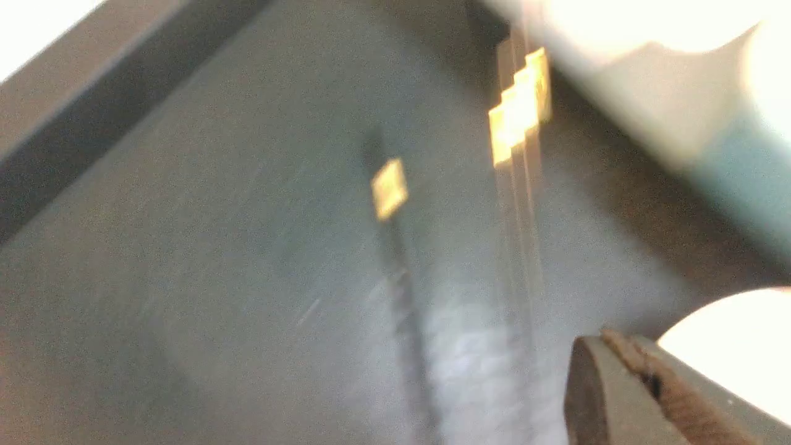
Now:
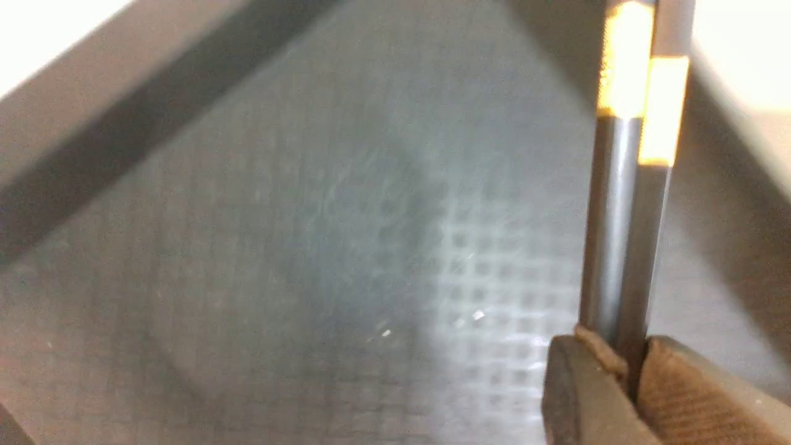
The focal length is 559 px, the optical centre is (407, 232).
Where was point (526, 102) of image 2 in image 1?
[411, 87]
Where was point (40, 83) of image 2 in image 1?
out of view
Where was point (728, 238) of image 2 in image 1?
[604, 175]
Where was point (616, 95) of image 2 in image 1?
moved
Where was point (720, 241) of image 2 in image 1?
[599, 178]
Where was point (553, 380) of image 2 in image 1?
on the gripper
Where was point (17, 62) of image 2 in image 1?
out of view
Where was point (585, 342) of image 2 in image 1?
on the gripper
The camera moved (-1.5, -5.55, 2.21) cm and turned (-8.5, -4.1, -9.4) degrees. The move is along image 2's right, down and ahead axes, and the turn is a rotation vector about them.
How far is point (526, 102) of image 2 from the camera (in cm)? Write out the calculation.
Same point in image 1: (411, 87)
Lens distortion: small
Corrected for the turn = (411, 87) rotated by (8.5, 4.1, 9.4) degrees = (484, 0)
Disparity in y = 0 - 102 = -102 px
Pixels from centre = 0 - 232 = -232 px
Depth = (focal length · move down - pixels from centre · move ahead) / disparity = (559 · (-5.55) - (-232) · 2.21) / (-102) = (-3102.45 - (-512.72)) / (-102) = -2589.73 / (-102) = 25.4 cm
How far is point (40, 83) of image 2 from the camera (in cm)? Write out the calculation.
Same point in image 1: out of view, so can't triangulate
Depth by eye ≈ 23.1 cm
